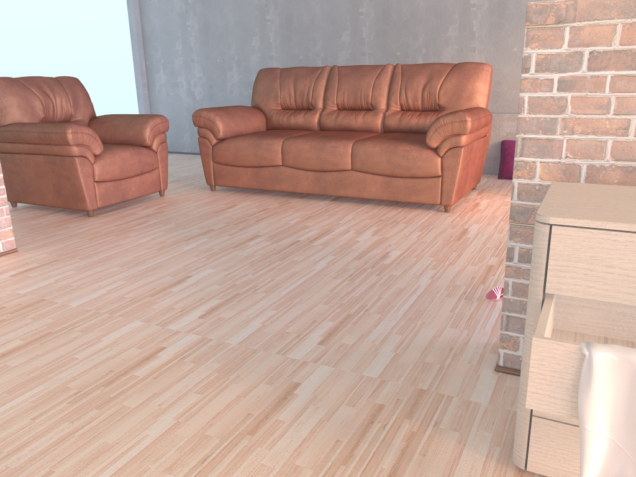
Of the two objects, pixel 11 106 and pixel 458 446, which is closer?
pixel 458 446

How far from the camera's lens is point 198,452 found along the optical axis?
4.47ft

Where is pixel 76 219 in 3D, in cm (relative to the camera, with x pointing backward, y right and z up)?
(-366, -161, 13)

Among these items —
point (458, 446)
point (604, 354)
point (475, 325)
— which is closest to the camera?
point (604, 354)

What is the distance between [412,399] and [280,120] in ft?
11.4

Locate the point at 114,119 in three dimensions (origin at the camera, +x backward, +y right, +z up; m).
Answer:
(-4.26, -1.57, 0.92)

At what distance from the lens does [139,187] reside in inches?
159

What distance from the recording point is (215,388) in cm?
164

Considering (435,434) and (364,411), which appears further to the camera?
(364,411)

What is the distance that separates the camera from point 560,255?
1.09 meters

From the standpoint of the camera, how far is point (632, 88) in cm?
135

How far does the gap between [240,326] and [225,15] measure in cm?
482

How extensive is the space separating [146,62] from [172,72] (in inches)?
16.4

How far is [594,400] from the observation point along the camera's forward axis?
2.98 feet

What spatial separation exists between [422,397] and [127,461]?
80 centimetres

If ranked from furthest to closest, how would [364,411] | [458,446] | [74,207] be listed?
[74,207] > [364,411] > [458,446]

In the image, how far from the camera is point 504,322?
165 cm

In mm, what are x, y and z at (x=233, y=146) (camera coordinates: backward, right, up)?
(-4224, -650, 707)

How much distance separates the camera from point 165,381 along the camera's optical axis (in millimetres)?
1683

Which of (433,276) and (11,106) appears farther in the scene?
(11,106)

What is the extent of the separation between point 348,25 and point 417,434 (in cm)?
472

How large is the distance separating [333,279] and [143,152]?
2.20 m

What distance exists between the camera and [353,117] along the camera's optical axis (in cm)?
437
